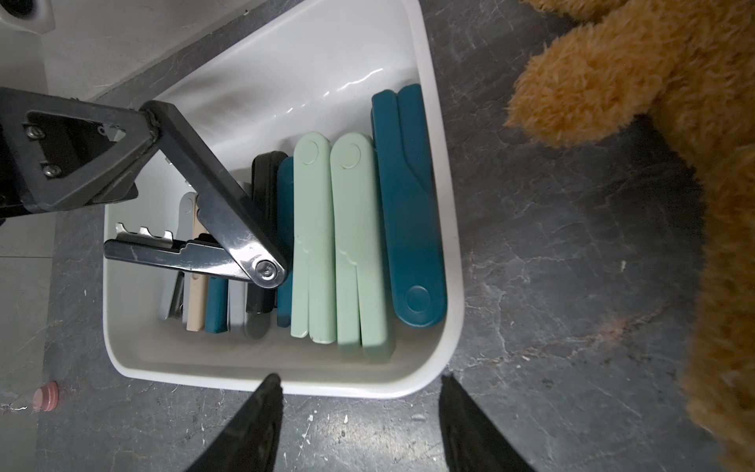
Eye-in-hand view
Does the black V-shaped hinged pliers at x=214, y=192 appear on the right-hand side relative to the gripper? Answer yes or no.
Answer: No
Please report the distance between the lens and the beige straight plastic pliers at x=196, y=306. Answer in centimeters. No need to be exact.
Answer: 26
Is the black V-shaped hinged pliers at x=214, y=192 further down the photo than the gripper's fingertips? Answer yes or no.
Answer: No
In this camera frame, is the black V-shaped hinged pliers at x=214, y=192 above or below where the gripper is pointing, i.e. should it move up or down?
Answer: up
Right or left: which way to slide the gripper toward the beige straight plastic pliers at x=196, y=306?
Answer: left
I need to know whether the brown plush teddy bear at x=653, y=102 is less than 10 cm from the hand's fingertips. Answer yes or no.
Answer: No
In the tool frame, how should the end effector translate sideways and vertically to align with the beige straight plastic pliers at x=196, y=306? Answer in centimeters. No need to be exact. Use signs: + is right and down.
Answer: [-17, 9]
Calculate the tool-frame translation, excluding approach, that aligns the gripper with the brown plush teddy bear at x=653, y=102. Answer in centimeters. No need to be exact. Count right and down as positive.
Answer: [14, -8]
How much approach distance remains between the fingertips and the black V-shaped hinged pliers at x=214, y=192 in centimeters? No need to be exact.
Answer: 11
